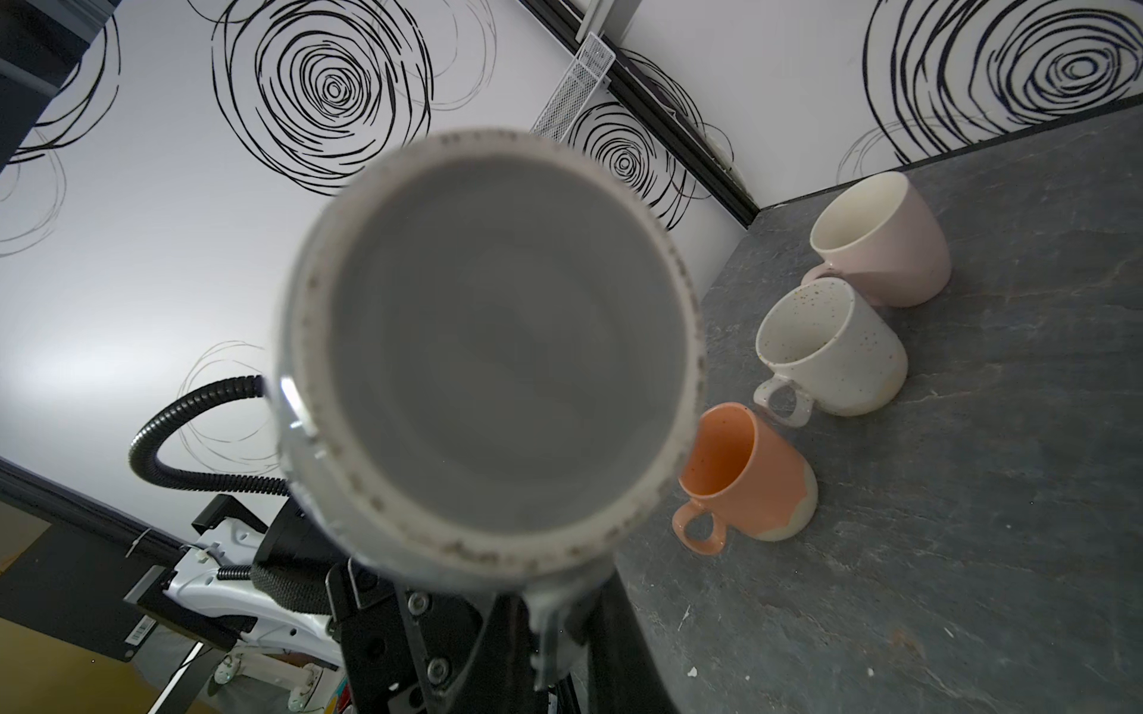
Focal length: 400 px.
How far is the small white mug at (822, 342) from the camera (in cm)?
34.4
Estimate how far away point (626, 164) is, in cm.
73.9
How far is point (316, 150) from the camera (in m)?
0.626
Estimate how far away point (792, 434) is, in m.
0.412
